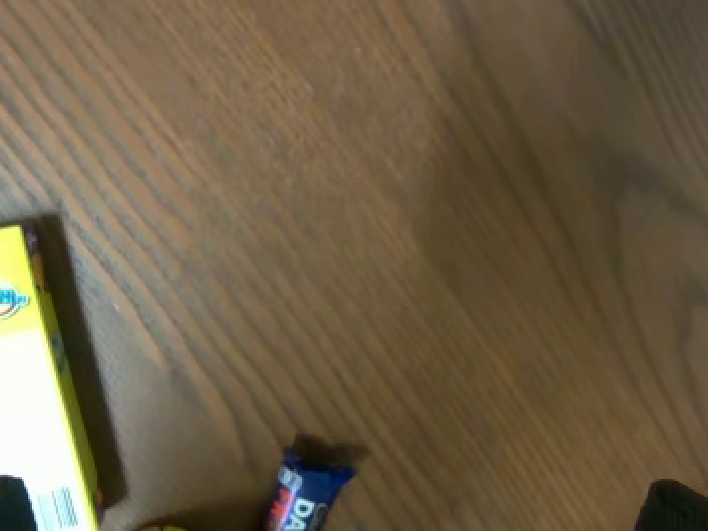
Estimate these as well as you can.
**Question:** Let me know the depth of the point at (137, 83). Roughly is fine.
**Answer:** 0.31m

**Question:** Depth to the point at (542, 252), please. Roughly is fine.
**Answer:** 0.36m

**Question:** Work out how far the point at (324, 503) is from the camera's viewpoint. Roughly is fine.
**Answer:** 0.33m

**Question:** i need the depth for the point at (175, 403)
Roughly is fine.
**Answer:** 0.33m

